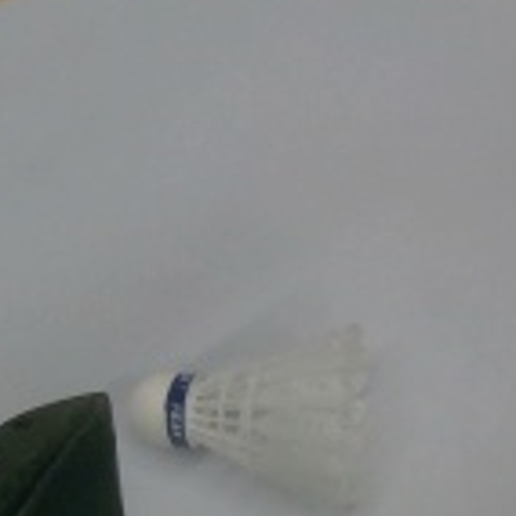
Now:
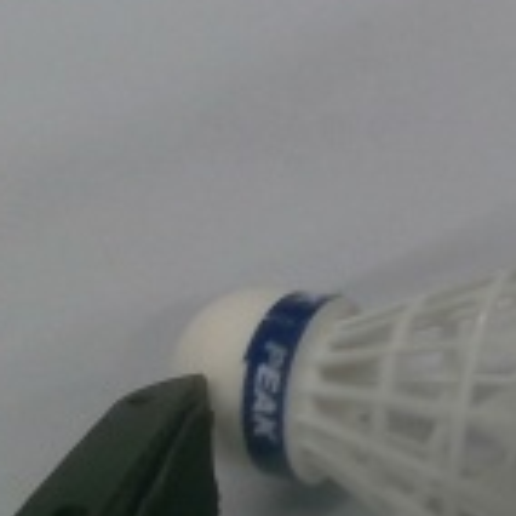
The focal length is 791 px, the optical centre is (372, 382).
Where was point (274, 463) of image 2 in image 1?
[180, 444]
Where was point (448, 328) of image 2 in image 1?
[241, 385]
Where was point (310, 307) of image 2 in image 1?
[187, 381]
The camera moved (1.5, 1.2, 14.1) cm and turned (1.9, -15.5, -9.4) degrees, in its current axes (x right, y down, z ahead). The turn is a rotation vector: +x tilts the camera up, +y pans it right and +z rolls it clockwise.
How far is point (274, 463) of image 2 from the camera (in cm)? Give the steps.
Same point in image 1: (180, 444)
Lens distortion: small
Corrected for the turn = (180, 444) rotated by (-1.9, 15.5, 9.4) degrees = (387, 454)
Parallax in x = 387 - 274 = 113 px
Pixels from centre = 387 - 372 = 15 px
Depth = (focal length * move right - pixels from centre * move ahead) / parallax = (791 * 1.5 - 15 * 14.1) / 113 = (1186.5 - 211.5) / 113 = 975 / 113 = 8.6 cm
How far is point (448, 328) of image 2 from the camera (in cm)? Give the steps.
Same point in image 1: (241, 385)
Lens distortion: small
Corrected for the turn = (241, 385) rotated by (-1.9, 15.5, 9.4) degrees = (455, 407)
Parallax in y = 407 - 328 = 79 px
Pixels from centre = 407 - 382 = 25 px
Depth = (focal length * move down - pixels from centre * move ahead) / parallax = (791 * 1.2 - 25 * 14.1) / 79 = (949.2 - 352.5) / 79 = 596.7 / 79 = 7.6 cm
